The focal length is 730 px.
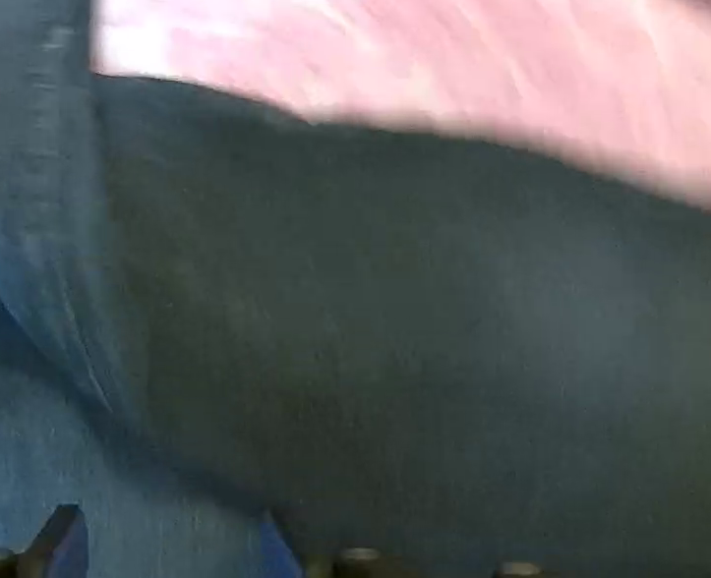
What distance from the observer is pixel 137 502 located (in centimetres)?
19.5

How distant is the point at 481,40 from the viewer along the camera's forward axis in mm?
492

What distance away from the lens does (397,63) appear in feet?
1.419

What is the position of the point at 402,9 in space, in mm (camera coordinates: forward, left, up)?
(478, -39, 190)

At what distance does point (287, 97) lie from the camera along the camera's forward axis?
374 millimetres

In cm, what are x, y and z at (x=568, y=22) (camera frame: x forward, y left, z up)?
(57.2, -18.7, 22.2)

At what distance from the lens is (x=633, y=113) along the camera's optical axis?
0.521 m

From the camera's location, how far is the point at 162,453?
202 mm

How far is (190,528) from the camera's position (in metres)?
0.197

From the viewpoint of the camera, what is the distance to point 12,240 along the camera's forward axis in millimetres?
200

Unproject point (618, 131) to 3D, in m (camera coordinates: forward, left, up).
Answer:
(0.493, -0.190, 0.112)

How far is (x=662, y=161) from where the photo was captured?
1.627 feet
